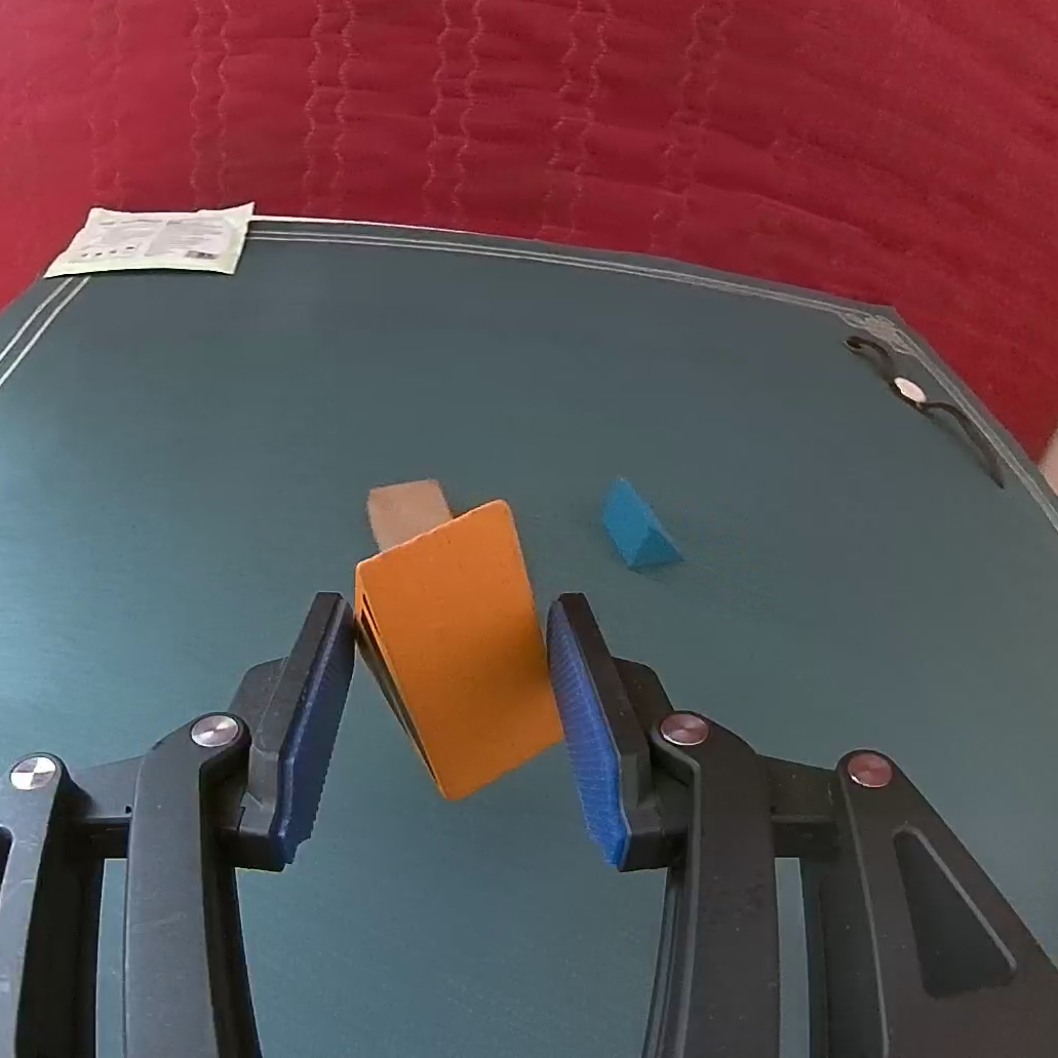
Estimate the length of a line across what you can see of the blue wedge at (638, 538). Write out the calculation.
Real span ~ 3.8 cm
Edges: (607, 492), (659, 568)
Span in pixels = sqrt((659 - 607)**2 + (568 - 492)**2) = 92 px
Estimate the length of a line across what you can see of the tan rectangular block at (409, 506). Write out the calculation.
Real span ~ 3.1 cm
Edges: (370, 523), (444, 492)
Span in pixels = sqrt((444 - 370)**2 + (523 - 492)**2) = 80 px
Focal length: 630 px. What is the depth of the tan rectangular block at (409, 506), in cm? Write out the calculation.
Depth = focal length * real span / span in pixels = 630 * 3.1 / 80 = 24.4 cm
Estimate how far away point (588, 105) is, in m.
0.452
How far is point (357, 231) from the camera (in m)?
0.471
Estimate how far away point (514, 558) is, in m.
0.111
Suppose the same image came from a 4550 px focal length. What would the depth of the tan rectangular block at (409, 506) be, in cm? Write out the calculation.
Depth = focal length * real span / span in pixels = 4550 * 3.1 / 80 = 176.3 cm
